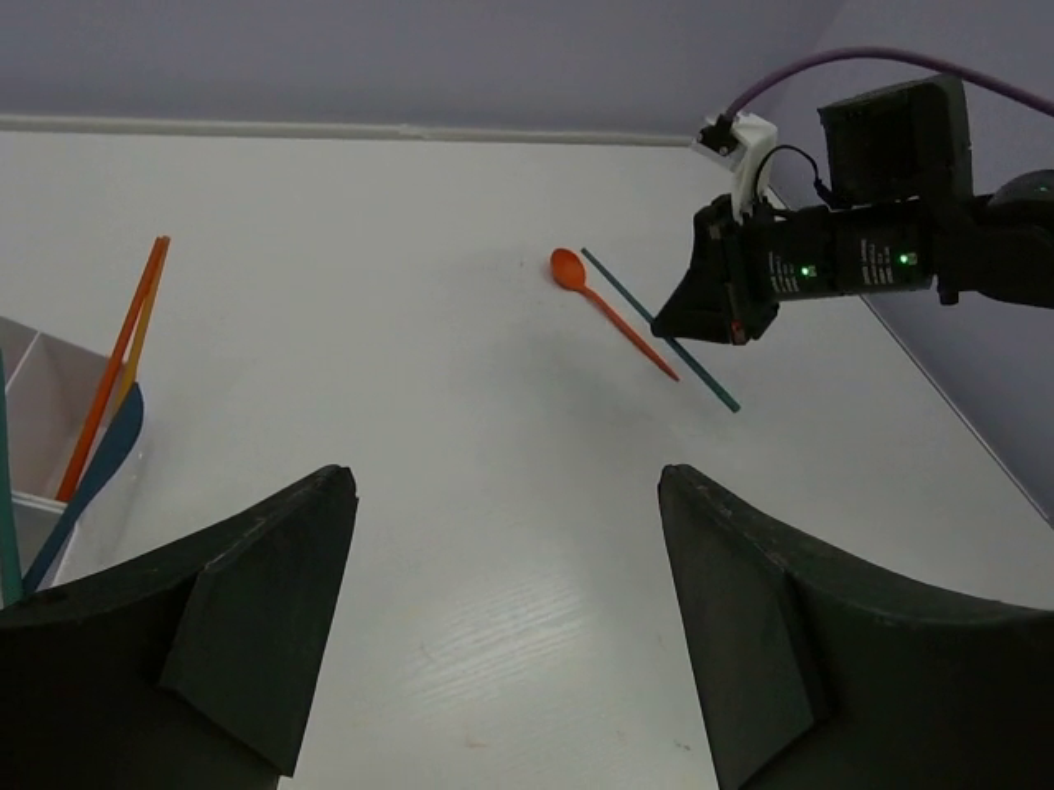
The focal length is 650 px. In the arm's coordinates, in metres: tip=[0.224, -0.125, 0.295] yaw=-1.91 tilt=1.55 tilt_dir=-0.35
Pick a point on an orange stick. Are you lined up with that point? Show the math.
Orange stick: pixel (96, 404)
Going straight down, the gripper lands at: (369, 725)
Gap right in the picture ≈ -0.179 m
Gap up in the picture ≈ 0.140 m
Picture right, in the arm's axes = (cos(yaw), sin(yaw)) = (cos(-1.91), sin(-1.91)) = (-0.333, -0.943)
Picture up, in the arm's axes = (-sin(yaw), cos(yaw)) = (0.943, -0.333)
Move = gap right × picture right + gap up × picture up = -0.179 × (-0.333, -0.943) + 0.140 × (0.943, -0.333) = (0.192, 0.122) m
New position = tip + move = (0.224, -0.125) + (0.192, 0.122) = (0.416, -0.003) m
Length of the move = √(0.192² + 0.122²) = 0.227 m
Lined up (within 0.02 m)? 0.227 ≥ 0.02, so no
